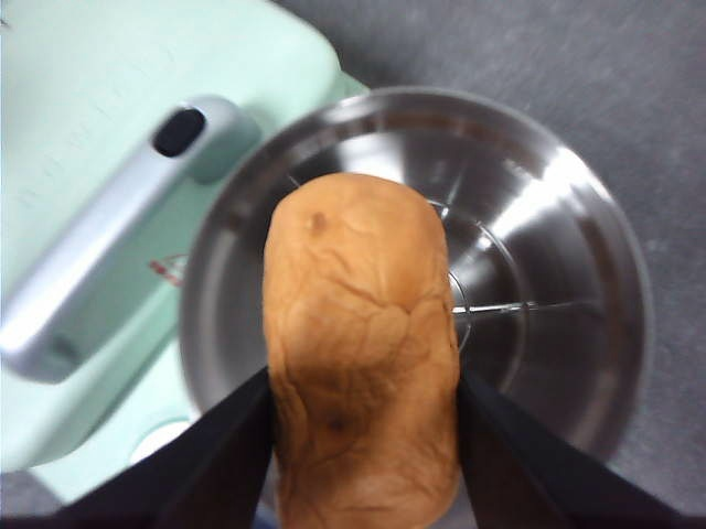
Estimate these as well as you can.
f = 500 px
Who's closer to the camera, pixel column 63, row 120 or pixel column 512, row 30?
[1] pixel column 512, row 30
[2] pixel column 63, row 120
2
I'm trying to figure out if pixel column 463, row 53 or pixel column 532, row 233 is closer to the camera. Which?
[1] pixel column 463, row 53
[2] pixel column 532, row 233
2
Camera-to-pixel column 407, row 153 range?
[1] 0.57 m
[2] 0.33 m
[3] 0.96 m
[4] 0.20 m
4
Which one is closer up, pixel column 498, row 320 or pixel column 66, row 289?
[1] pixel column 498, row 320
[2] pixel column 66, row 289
2
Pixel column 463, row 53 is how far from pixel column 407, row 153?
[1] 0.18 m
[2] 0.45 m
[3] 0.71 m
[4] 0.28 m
1
